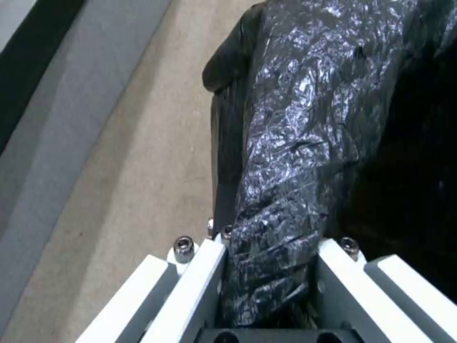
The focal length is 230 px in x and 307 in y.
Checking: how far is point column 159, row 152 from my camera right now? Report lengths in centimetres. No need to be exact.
Estimated at 51 cm.
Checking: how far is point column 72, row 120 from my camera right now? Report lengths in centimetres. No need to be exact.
Estimated at 45 cm.
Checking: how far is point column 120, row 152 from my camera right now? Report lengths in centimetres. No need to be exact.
Estimated at 52 cm.
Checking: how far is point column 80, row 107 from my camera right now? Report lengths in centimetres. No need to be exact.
Estimated at 46 cm.
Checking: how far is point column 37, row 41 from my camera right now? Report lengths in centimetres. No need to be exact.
Estimated at 30 cm.
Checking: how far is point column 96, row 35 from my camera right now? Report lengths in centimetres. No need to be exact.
Estimated at 45 cm.
